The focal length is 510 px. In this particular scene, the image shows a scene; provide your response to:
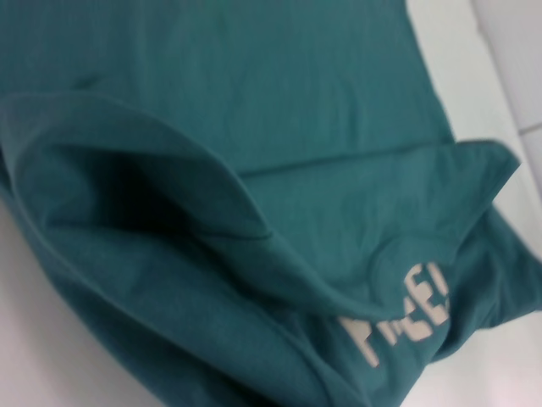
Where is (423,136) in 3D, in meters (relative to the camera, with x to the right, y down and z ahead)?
(0.153, -0.068, 0.500)

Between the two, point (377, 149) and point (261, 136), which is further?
point (377, 149)

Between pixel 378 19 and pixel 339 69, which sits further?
pixel 378 19

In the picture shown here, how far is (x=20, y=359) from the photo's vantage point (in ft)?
0.59

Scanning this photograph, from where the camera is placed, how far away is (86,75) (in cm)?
23.3

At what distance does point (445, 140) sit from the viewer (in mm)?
534

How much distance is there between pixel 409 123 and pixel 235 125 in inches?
9.49

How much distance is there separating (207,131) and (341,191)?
120mm

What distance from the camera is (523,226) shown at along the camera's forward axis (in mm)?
696

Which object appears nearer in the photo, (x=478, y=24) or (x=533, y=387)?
(x=533, y=387)

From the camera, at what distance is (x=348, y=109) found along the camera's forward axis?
0.41 metres

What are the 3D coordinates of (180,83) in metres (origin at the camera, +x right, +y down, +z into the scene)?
(-0.045, -0.067, 0.279)

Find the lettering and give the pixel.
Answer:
(406, 318)

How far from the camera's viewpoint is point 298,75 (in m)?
0.37

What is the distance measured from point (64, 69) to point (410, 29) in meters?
0.44

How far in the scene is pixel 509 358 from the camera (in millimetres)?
517

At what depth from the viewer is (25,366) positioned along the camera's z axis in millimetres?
182

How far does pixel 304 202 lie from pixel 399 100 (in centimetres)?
20.8
